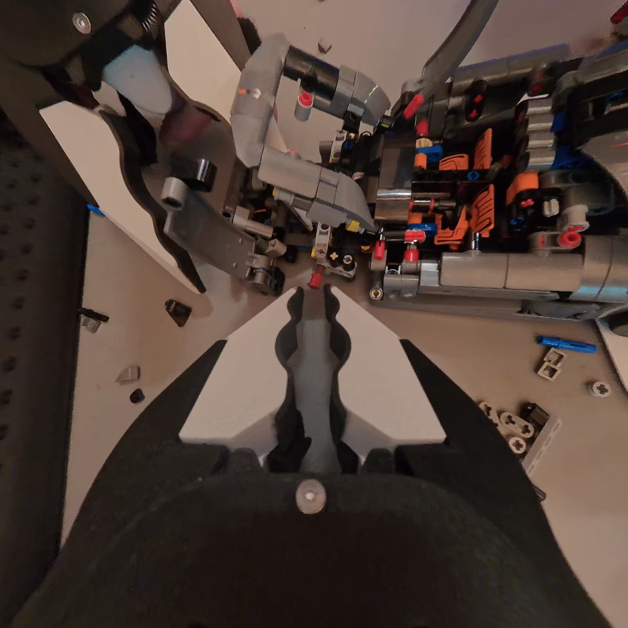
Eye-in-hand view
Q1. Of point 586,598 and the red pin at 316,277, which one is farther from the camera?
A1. The red pin at 316,277 is the more distant one.

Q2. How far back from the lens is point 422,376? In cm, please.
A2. 8.0 cm from the camera.

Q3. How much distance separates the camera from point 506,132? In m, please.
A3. Roughly 0.126 m from the viewpoint.

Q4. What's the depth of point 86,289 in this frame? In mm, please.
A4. Point 86,289 sits about 206 mm away.

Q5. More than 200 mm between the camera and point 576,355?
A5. No.

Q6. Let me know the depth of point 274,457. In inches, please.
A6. 6.0 in.

